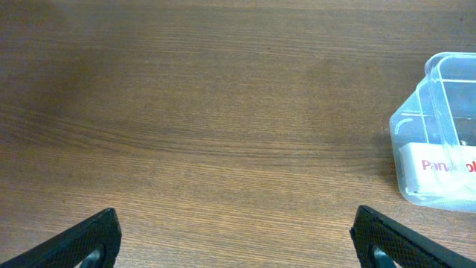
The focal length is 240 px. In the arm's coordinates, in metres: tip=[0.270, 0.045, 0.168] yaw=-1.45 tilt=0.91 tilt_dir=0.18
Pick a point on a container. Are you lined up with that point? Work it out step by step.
Container: pixel (433, 120)
Spot straight below the gripper: (249, 240)
Offset right in the picture: about 0.181 m
Offset up in the picture: about 0.104 m
Picture right, in the arm's axes = (cos(yaw), sin(yaw)) = (cos(-1.45), sin(-1.45)) = (0.121, -0.993)
Picture up, in the arm's axes = (-sin(yaw), cos(yaw)) = (0.993, 0.121)
Move = offset right * picture right + offset up * picture up = 0.181 * (0.121, -0.993) + 0.104 * (0.993, 0.121) = (0.125, -0.167) m
Goal = tip + move = (0.270, 0.045) + (0.125, -0.167) = (0.395, -0.122) m
Distance to move = sqrt(0.125^2 + (-0.167)^2) = 0.209 m
Lined up (within 0.02 m)? 0.209 >= 0.02, so no
